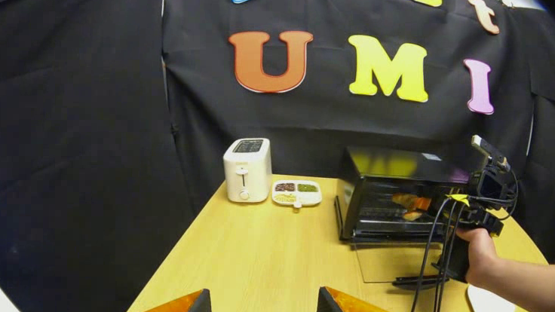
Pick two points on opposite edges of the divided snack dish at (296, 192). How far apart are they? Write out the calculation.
Physical size ≈ 15.1 cm
Opposite edges: (271, 194), (321, 194)
Size in the image = 321 − 271 = 50 px
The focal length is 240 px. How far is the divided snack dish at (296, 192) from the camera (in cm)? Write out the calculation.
Depth = focal length × physical size ÷ size in the image = 240 × 15.1 ÷ 50 = 72.5 cm
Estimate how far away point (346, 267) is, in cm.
45.4
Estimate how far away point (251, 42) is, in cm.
70.2
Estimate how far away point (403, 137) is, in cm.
80.5
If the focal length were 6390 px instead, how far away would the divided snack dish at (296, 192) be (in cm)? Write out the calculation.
Depth = focal length × physical size ÷ size in the image = 6390 × 15.1 ÷ 50 = 1929.8 cm
